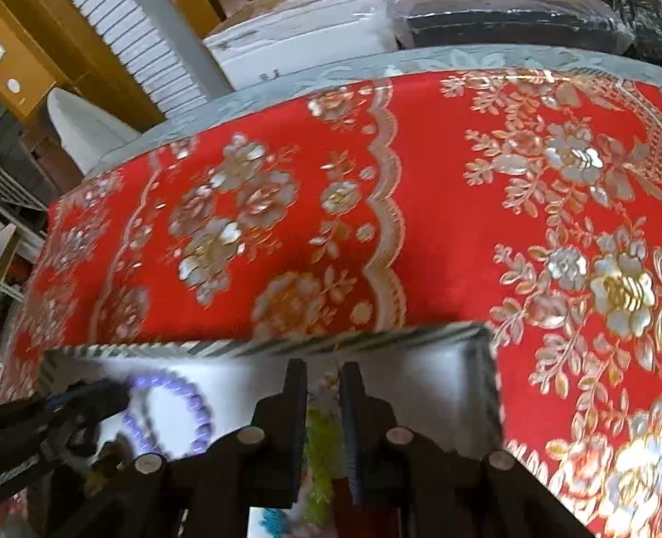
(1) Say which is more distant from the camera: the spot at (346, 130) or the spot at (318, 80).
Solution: The more distant is the spot at (318, 80).
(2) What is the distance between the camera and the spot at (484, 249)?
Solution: Looks like 172 millimetres.
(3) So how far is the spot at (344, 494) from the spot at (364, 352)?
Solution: Looks like 66 millimetres.
